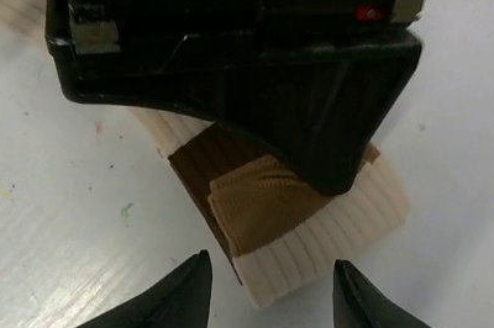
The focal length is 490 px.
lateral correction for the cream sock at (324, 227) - right
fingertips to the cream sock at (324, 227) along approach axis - 0.05 metres
